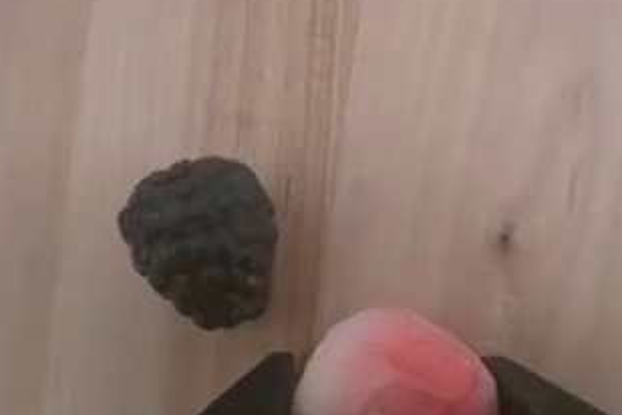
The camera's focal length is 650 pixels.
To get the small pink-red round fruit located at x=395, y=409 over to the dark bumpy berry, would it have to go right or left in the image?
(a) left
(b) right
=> a
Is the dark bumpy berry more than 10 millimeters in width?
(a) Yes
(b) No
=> a
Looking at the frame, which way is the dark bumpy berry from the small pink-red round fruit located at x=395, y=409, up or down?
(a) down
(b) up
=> b
